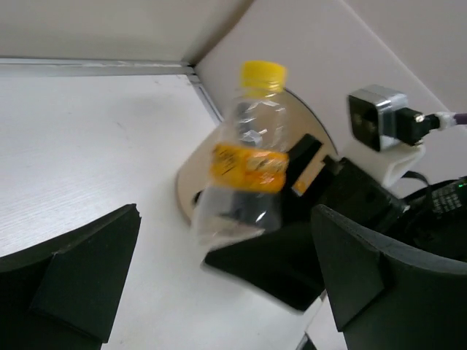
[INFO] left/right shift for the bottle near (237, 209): right 0.7cm
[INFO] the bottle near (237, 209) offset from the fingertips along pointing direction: 2.7cm
